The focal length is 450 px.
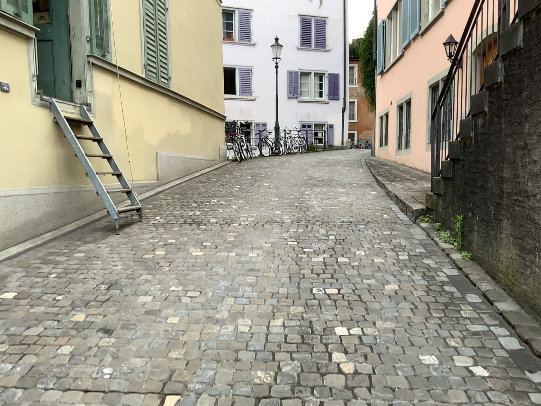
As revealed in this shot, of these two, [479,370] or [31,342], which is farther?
[31,342]

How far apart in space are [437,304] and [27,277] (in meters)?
3.17

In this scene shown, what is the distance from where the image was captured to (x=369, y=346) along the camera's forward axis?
2.58 meters

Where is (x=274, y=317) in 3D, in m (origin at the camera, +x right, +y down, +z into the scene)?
(0.06, 0.74, 2.93)

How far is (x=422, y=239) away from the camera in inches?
184

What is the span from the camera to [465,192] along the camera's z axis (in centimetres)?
399

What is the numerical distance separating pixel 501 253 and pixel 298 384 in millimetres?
1946

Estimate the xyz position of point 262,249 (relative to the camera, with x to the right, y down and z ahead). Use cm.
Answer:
(-4, 44, 430)

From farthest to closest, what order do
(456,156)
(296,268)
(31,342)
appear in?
(456,156)
(296,268)
(31,342)

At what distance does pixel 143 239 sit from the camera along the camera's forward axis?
4.66 m

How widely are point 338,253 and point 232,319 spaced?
1566mm

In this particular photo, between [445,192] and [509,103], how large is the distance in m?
1.50

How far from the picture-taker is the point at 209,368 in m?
2.36

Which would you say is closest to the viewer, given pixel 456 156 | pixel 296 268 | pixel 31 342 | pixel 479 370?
pixel 479 370

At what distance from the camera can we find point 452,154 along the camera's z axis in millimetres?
4293

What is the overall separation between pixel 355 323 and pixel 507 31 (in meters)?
2.26

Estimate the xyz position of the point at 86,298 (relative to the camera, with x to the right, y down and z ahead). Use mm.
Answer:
(-1271, 673, 3186)

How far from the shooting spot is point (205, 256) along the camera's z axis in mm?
4117

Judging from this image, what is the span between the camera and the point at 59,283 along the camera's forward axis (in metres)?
3.47

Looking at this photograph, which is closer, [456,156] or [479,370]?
[479,370]

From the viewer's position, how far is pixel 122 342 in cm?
260

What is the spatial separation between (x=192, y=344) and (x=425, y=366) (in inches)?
50.5
